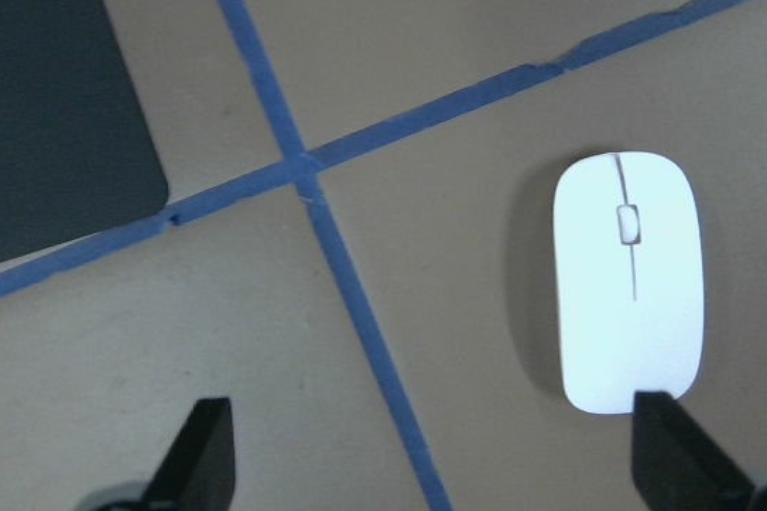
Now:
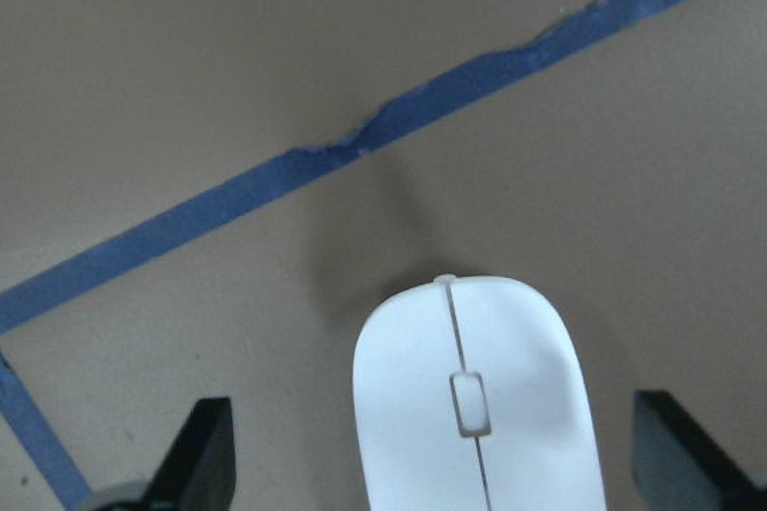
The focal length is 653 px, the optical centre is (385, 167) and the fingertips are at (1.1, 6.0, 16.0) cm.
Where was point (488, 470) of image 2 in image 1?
[636, 265]
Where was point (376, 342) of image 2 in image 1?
[570, 183]
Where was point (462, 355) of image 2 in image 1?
[625, 194]
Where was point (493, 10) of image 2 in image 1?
out of view
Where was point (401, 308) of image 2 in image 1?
[587, 165]
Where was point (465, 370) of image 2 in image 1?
[627, 203]
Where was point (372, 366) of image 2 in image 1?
[566, 197]
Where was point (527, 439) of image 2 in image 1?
[662, 248]
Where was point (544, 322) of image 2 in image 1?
[677, 179]
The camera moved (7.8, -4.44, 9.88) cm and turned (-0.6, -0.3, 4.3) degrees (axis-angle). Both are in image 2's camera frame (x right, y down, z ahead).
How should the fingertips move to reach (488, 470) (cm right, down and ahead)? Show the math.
Match in image 1: (636, 265)
Lens distortion: small
Without the rotation = (636, 265) rotated by (0.6, 0.3, -4.3) degrees = (646, 239)
Shift in y = 239 - 470 = -231 px
Pixels from centre = 239 - 167 = 72 px
Depth = (focal length * move down - pixels from centre * move ahead) / shift = (653 * (-4.44) - 72 * 9.88) / (-231) = (-2899.32 - 711.36) / (-231) = -3610.68 / (-231) = 15.6 cm
Right of the camera = (x - centre x) * depth / focal length = (488 - 385) * 15.6 / 653 = 2.5 cm
Down from the camera = (y - centre y) * depth / focal length = (470 - 167) * 15.6 / 653 = 7.2 cm
From the fingertips = (right, down, depth) - fingertips = (2.5, 7.2, 15.6) - (1.1, 6.0, 16.0) = (1.4, 1.2, -0.4) cm
If I closed now, would that point be between the fingertips? maybe
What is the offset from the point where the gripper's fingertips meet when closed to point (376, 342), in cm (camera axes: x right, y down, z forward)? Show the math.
Match in image 1: (570, 183)
Lens distortion: small
Without the rotation = (570, 183) rotated by (0.6, 0.3, -4.3) degrees = (574, 162)
Shift in x = 574 - 376 = 198 px
Pixels from centre = 574 - 385 = 189 px
Depth = (focal length * move right - pixels from centre * move ahead) / shift = (653 * 7.8 - 189 * 9.88) / 198 = (5093.4 - 1867.32) / 198 = 3226.08 / 198 = 16.3 cm
Right of the camera = (x - centre x) * depth / focal length = (376 - 385) * 16.3 / 653 = -0.2 cm
Down from the camera = (y - centre y) * depth / focal length = (342 - 167) * 16.3 / 653 = 4.4 cm
From the fingertips = (right, down, depth) - fingertips = (-0.2, 4.4, 16.3) - (1.1, 6.0, 16.0) = (-1.3, -1.6, 0.3) cm
If I closed now, would that point be between the fingertips? maybe
